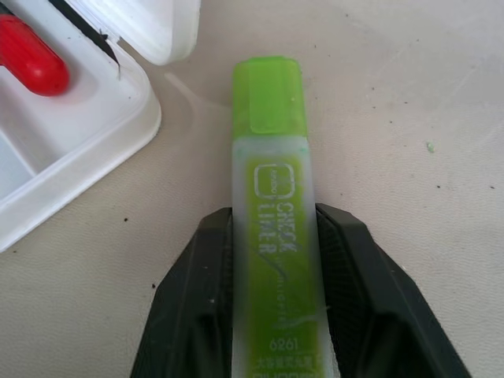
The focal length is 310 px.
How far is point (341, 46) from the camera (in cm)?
13.2
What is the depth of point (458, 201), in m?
0.10
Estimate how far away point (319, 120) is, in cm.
11.6
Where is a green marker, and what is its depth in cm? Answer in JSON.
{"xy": [272, 213], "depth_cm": 8.3}
